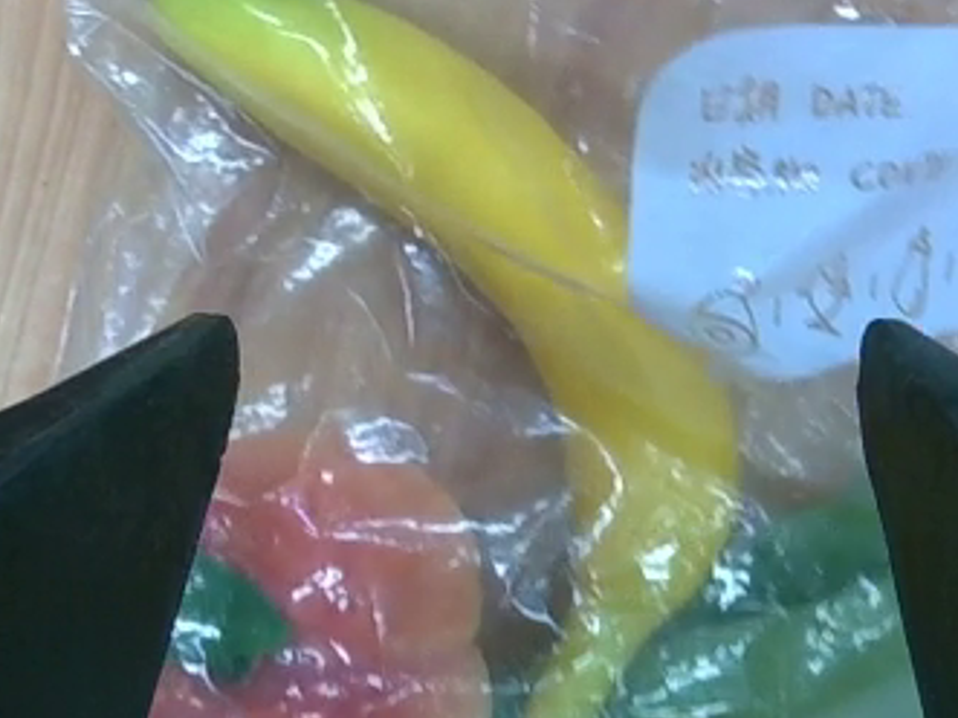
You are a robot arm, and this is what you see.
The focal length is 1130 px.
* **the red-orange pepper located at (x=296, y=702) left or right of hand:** Left.
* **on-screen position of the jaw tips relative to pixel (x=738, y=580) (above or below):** Above.
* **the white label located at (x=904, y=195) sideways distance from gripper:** Right: 5.3cm.
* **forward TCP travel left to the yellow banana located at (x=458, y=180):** 5.4cm.
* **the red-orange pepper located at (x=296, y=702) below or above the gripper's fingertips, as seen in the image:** Below.
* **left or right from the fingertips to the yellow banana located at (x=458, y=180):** Left.
